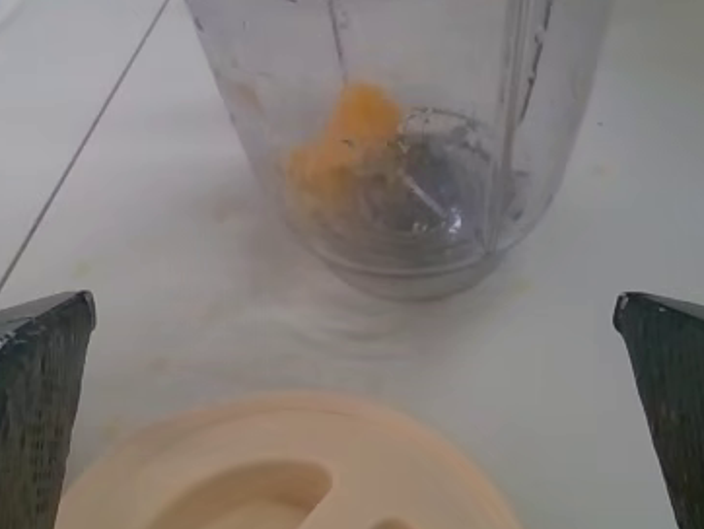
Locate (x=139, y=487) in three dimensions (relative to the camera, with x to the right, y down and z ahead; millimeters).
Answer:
(-57, 60, 202)

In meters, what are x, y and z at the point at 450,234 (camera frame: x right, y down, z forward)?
(0.029, -0.009, 0.231)

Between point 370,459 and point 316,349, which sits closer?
point 370,459

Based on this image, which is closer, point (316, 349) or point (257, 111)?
point (257, 111)

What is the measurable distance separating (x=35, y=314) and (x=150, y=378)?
17.5 cm

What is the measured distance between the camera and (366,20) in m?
0.17

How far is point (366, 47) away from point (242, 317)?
121 mm

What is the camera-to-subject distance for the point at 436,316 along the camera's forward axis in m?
0.26

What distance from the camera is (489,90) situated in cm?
19.0

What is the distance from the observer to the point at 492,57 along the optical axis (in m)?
0.18

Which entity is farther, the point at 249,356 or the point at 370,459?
the point at 249,356

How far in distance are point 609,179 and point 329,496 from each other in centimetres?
16.6

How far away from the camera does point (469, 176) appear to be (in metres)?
0.21

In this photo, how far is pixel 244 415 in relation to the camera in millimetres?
216

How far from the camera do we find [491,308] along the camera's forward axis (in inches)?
10.10

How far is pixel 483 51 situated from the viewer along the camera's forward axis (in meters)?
0.18

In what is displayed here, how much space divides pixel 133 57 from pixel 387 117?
0.794 ft

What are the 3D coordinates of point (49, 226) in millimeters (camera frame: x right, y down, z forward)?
(-125, -16, 307)

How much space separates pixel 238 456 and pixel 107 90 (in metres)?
0.23

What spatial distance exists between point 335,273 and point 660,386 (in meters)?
0.19

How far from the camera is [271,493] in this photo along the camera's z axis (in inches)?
7.92
